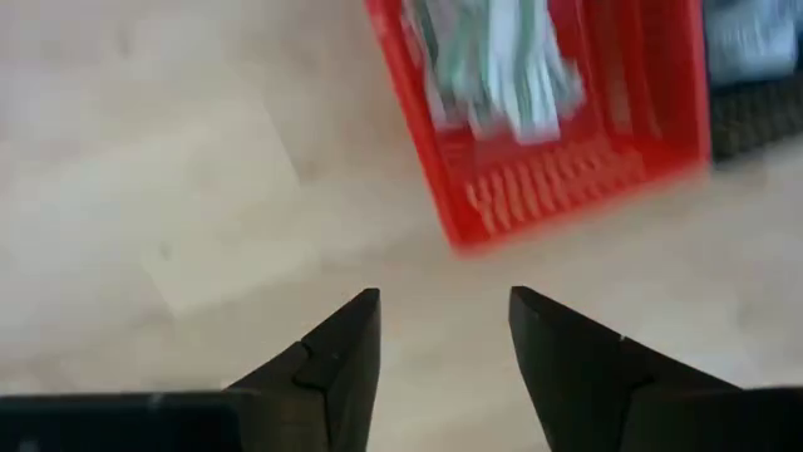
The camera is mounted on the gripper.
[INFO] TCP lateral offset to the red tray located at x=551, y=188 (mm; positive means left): -57
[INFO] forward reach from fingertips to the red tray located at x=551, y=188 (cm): 9
